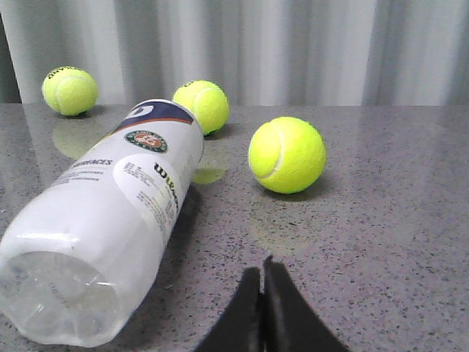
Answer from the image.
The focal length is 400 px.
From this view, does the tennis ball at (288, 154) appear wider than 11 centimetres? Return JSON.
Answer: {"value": false}
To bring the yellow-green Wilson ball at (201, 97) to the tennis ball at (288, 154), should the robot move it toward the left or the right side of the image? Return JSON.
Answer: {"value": "right"}
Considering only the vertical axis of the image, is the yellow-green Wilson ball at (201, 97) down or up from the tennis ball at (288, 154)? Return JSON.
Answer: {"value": "up"}
